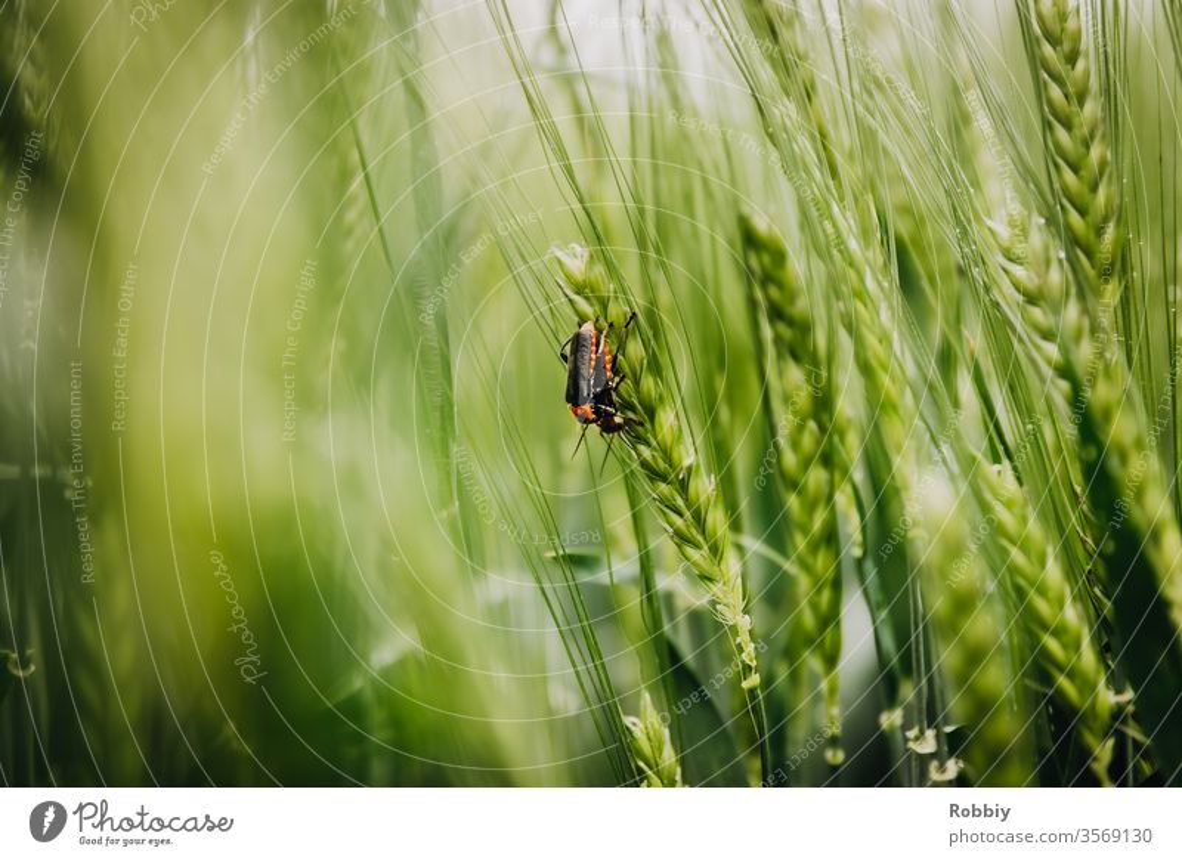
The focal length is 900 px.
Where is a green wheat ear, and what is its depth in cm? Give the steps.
Position in the image: (801, 458)
Edge pixels: (761, 219), (841, 760)
Size in pixels = sqrt((841 - 761)^2 + (760 - 219)^2) = 547 px
Real size ≈ 6.7 cm
Depth = focal length * real size / size in pixels = 900 * 6.7 / 547 = 11.0 cm
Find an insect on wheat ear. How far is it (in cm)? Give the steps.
Position in the image: (593, 379)
Edge pixels: (588, 321), (600, 432)
Size in pixels = sqrt((600 - 588)^2 + (432 - 321)^2) = 112 px
Real size ≈ 1.3 cm
Depth = focal length * real size / size in pixels = 900 * 1.3 / 112 = 10.4 cm
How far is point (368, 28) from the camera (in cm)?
11.0
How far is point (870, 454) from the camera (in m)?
0.112
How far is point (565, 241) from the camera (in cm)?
11.1
